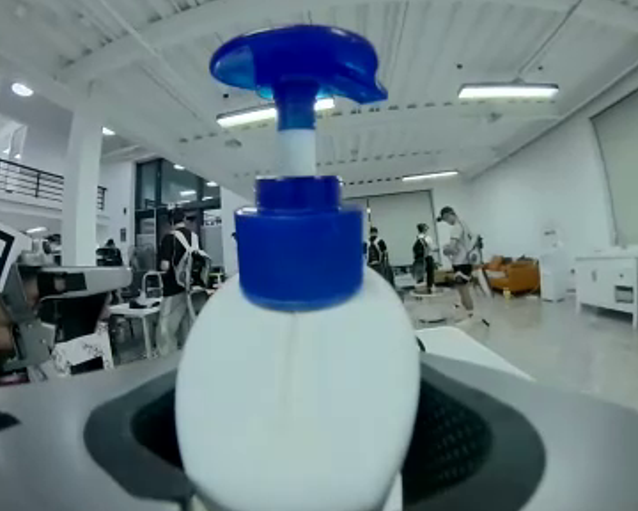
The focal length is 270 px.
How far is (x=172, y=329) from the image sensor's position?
8.021 feet

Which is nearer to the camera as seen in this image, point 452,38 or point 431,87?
point 452,38

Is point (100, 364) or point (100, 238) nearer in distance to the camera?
point (100, 364)

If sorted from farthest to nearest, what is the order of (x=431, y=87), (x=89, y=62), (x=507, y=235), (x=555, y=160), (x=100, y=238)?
(x=100, y=238) → (x=507, y=235) → (x=555, y=160) → (x=431, y=87) → (x=89, y=62)

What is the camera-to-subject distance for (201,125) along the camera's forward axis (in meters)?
2.921

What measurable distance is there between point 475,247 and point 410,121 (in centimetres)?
177.2

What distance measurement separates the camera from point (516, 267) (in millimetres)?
4110

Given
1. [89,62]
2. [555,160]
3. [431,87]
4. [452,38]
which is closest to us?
[89,62]

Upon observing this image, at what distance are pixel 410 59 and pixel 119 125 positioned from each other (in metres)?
3.090

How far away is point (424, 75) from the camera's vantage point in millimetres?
2283

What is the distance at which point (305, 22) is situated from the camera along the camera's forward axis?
1.531m

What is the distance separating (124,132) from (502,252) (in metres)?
6.819

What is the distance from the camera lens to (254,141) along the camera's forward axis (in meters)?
3.582

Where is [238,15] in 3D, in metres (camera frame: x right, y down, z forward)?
(-0.504, -1.495, 1.240)

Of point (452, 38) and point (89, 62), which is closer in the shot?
point (89, 62)

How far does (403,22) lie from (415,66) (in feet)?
2.118

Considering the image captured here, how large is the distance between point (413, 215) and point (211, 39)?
19.915 feet

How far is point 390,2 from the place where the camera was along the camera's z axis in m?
1.378

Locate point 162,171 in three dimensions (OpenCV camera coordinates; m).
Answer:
(-5.214, -2.692, 7.752)

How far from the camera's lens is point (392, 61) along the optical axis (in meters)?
2.057

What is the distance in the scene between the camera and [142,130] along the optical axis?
8.488ft

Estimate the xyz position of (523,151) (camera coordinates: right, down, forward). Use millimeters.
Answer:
(3665, -1731, 3870)

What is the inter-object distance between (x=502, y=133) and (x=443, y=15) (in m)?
3.222
